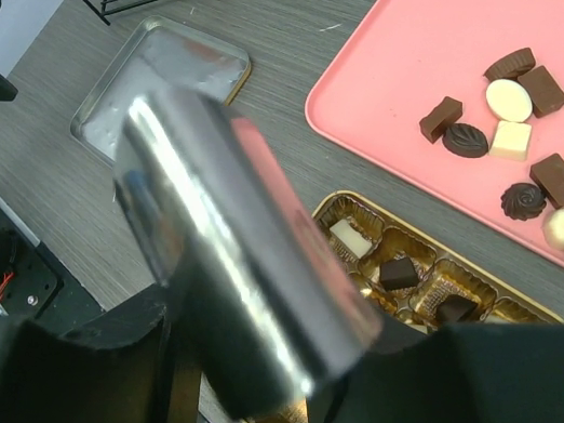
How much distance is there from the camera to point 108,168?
0.48m

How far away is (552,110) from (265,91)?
255 millimetres

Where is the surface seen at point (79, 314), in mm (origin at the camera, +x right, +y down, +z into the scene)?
(-213, 108, 434)

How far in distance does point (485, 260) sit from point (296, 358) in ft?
0.97

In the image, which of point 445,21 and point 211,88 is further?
point 211,88

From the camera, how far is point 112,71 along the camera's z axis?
0.53m

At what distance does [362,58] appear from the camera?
411 mm

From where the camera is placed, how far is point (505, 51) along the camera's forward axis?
0.37 m

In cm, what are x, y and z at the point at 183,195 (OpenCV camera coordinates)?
(-1.9, -0.3, 8.2)

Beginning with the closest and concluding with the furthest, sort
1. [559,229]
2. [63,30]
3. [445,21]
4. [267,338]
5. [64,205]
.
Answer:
[267,338], [559,229], [445,21], [64,205], [63,30]

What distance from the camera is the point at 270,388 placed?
0.242 ft

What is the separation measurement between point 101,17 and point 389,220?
0.48 m

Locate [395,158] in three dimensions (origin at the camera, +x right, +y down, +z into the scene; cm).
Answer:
(9.9, -4.6, 37.2)

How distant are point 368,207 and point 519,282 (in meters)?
0.12

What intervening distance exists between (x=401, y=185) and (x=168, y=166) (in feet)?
1.01

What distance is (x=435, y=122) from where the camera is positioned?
352 millimetres

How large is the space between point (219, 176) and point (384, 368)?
0.161ft

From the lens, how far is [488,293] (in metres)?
0.28

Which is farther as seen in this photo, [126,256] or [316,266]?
[126,256]

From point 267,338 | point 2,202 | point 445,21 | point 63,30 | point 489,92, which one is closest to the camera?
point 267,338

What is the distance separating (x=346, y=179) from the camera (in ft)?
1.26

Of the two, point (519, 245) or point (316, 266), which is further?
point (519, 245)

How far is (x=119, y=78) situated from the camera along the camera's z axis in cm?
52.1
